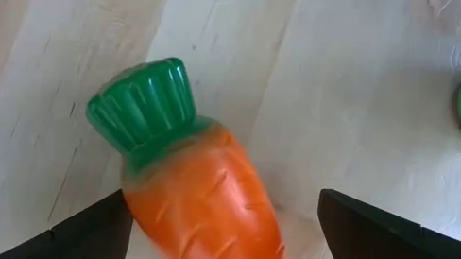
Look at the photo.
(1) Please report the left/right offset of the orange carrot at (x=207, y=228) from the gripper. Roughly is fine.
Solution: 1 centimetre left
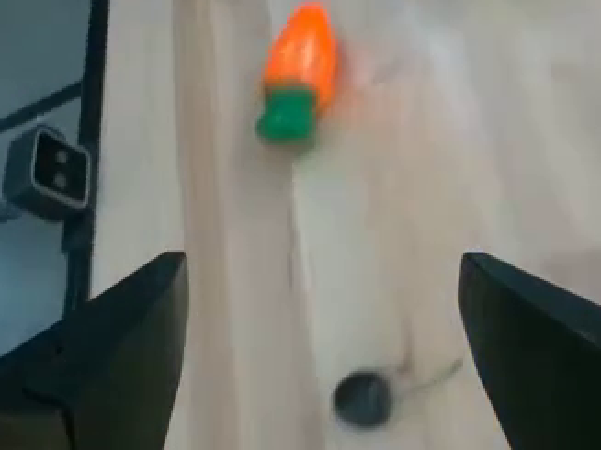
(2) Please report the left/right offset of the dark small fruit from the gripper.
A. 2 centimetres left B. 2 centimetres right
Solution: B. 2 centimetres right
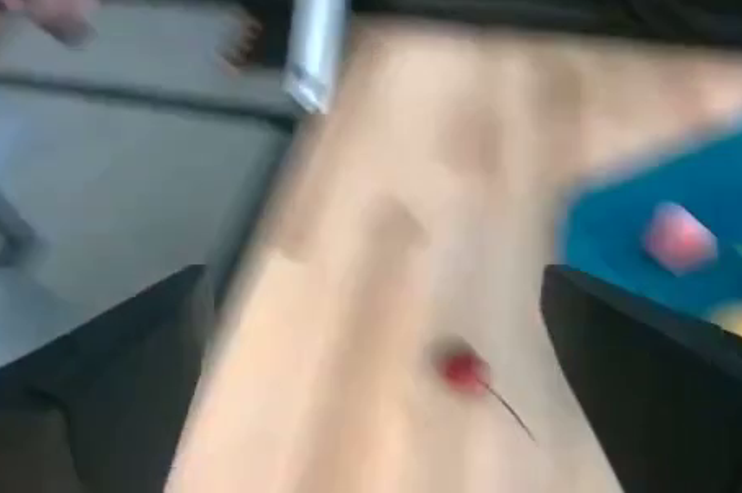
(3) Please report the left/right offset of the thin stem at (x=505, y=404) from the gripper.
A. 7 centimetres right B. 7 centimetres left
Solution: A. 7 centimetres right
